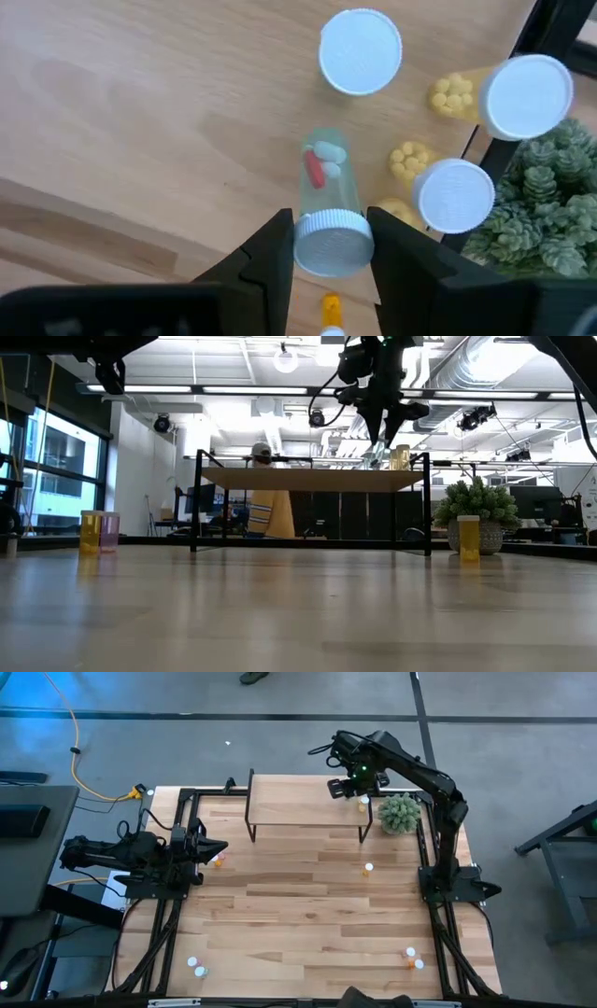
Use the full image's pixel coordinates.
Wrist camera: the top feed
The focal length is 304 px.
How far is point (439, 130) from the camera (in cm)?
15.8
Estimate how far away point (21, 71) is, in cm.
16.1
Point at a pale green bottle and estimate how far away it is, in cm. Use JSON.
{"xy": [328, 200], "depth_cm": 10.2}
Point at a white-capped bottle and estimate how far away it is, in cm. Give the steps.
Location: (360, 50)
Endpoints: (318, 52), (402, 52)
Size in the image = 402 - 318 = 84 px
Actual size ≈ 2.6 cm
Distance from the camera = focal length * actual size / size in the image = 304 * 2.6 / 84 = 9.4 cm
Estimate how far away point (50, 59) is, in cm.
15.9
